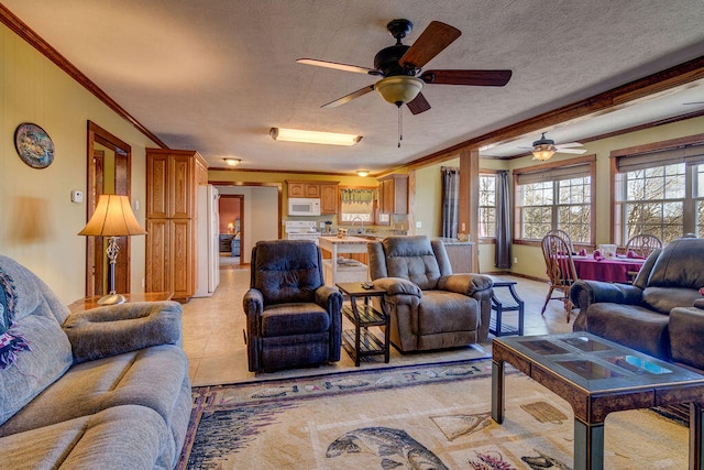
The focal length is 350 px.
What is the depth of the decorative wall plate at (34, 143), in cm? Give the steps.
Edge pixels: (34, 123), (34, 169)
Actual span ≈ 32.2 cm
Span in pixels = 169 - 123 = 46 px
Depth = focal length * actual span / span in pixels = 350 * 32.2 / 46 = 245.0 cm
